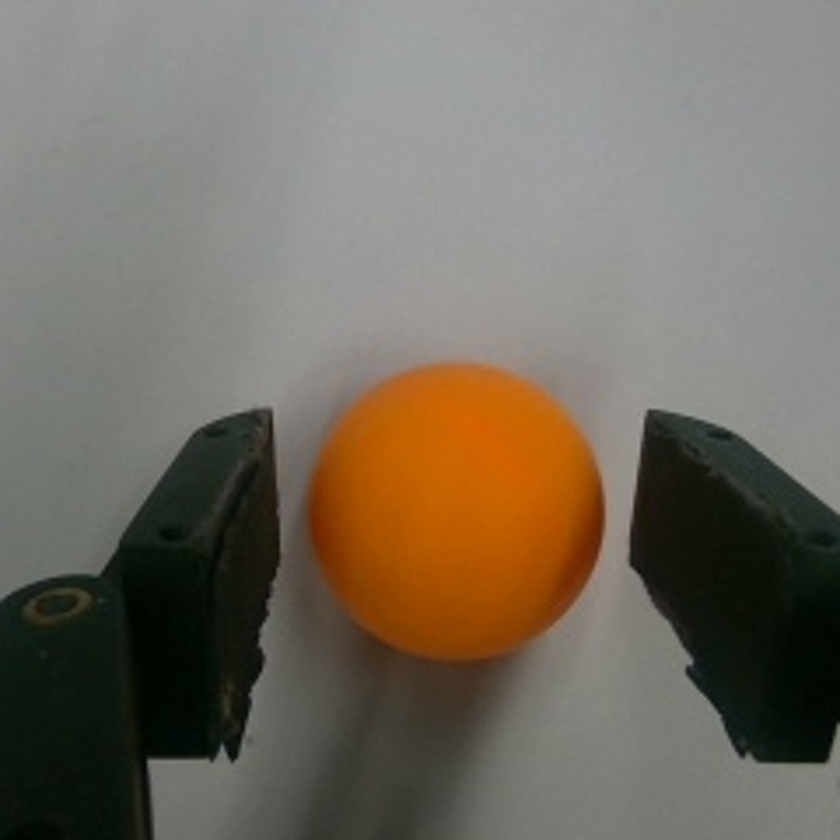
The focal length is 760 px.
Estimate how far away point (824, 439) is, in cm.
12.6
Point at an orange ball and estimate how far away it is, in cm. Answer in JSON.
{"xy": [456, 488], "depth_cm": 7.5}
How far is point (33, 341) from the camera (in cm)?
12.4
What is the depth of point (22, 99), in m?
0.128
